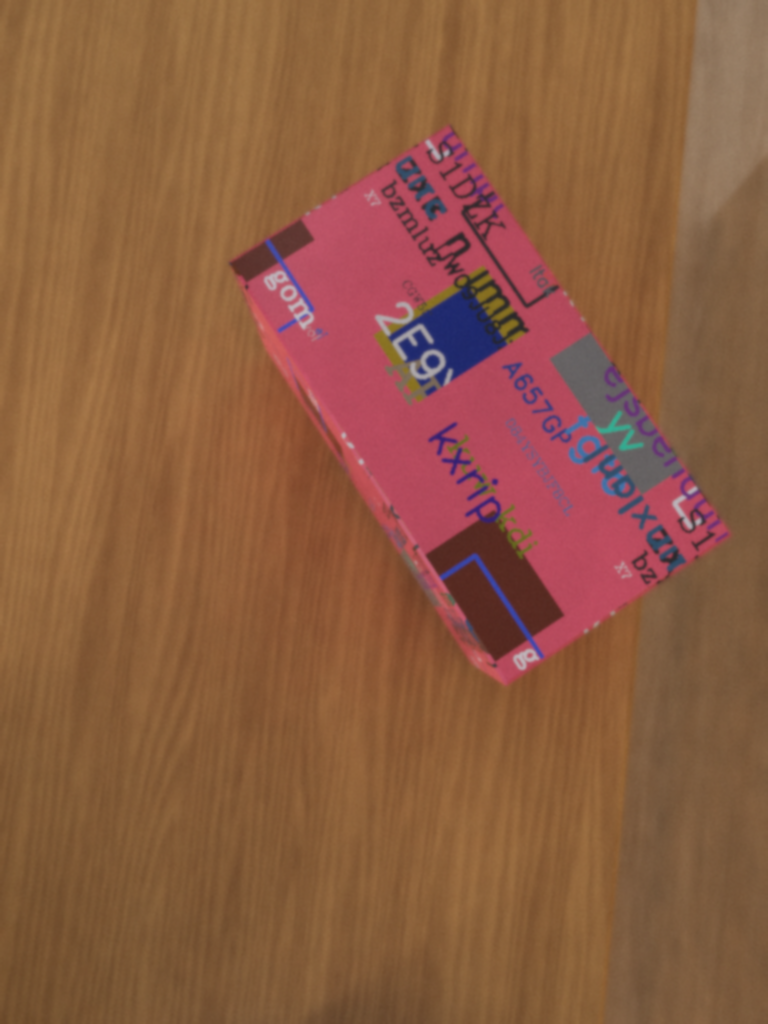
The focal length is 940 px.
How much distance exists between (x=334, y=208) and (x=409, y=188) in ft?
0.060

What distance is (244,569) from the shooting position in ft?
0.947

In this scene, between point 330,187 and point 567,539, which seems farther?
point 330,187

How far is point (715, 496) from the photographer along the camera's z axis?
3.555ft

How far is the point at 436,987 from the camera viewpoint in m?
0.278

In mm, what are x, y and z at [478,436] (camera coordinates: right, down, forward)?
(22, -17, 214)

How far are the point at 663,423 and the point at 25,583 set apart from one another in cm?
103.3

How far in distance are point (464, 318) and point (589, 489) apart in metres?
0.049

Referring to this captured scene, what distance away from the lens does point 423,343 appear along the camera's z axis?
216mm

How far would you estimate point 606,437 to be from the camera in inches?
8.42

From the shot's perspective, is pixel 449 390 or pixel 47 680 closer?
pixel 449 390

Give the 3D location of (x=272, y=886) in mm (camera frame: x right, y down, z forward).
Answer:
(-33, 112, 280)

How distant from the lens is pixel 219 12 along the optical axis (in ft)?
1.003

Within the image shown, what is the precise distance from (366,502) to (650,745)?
97.9 centimetres

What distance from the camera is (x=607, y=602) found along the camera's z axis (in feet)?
0.690

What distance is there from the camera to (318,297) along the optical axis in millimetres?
216

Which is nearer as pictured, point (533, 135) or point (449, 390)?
point (449, 390)

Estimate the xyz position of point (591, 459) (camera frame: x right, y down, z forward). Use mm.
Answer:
(47, -12, 213)

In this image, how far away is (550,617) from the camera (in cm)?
21.0

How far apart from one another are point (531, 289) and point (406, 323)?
0.099ft

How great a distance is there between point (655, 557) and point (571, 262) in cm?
12.5
